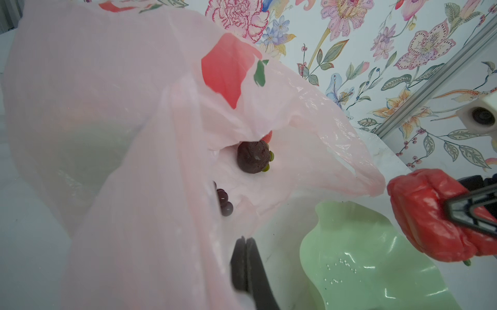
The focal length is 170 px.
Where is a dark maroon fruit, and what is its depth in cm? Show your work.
Pixel: (252, 154)
Endpoints: (237, 158), (271, 156)
Apparent size = √((271 - 237)² + (158 - 156)²) = 34 px
Actual size ≈ 5.8 cm
Distance from the camera = focal length × actual size / apparent size = 170 × 5.8 / 34 = 29.0 cm
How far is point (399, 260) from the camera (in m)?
0.251
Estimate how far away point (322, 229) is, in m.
0.211
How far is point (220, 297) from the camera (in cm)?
5.9
